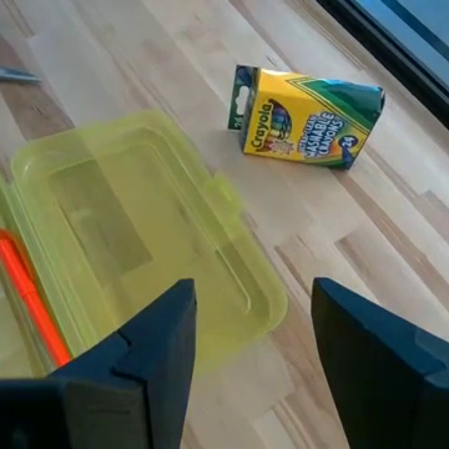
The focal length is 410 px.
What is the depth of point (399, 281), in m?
0.329
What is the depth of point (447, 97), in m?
0.406
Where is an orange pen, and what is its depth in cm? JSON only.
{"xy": [5, 243], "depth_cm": 30.6}
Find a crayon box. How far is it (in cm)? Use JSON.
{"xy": [307, 119], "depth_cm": 32.2}
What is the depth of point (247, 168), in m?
0.363
